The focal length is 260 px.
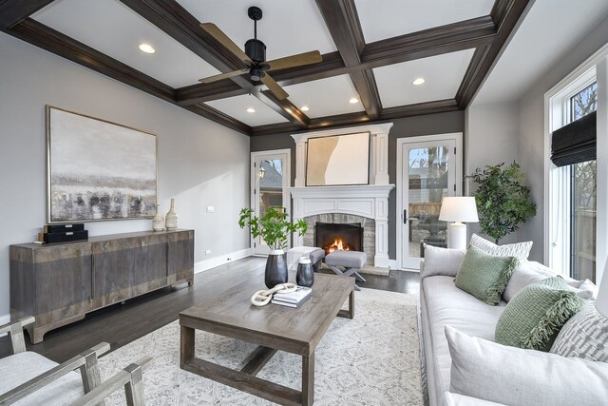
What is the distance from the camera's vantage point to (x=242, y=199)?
5816 millimetres

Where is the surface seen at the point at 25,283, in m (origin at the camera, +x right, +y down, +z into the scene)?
(-2.45, 0.71, 2.32)

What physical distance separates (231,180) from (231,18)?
338 centimetres

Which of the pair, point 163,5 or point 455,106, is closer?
point 163,5

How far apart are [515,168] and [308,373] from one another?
3.54 meters

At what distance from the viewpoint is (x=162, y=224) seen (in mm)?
3797

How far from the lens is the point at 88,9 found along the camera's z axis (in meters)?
2.30

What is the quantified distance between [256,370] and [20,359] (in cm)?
125

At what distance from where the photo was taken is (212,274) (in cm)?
440

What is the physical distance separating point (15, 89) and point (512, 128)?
5.78 metres

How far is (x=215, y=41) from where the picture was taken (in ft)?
8.73

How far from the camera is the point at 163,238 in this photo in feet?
11.3

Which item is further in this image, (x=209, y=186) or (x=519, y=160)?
(x=209, y=186)

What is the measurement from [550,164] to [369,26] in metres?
2.51

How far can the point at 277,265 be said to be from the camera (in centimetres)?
218

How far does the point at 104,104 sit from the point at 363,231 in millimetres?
4310

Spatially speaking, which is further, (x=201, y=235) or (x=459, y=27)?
(x=201, y=235)

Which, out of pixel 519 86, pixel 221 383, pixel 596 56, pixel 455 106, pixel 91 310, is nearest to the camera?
pixel 221 383

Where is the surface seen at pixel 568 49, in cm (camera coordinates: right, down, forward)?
(249, -144, 248)

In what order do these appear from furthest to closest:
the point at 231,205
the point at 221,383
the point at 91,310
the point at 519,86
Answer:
the point at 231,205 → the point at 519,86 → the point at 91,310 → the point at 221,383

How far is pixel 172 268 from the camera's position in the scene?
3551 mm

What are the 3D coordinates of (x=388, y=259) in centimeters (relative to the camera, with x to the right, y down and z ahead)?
(151, 100, 473)

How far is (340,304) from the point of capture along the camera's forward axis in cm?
201
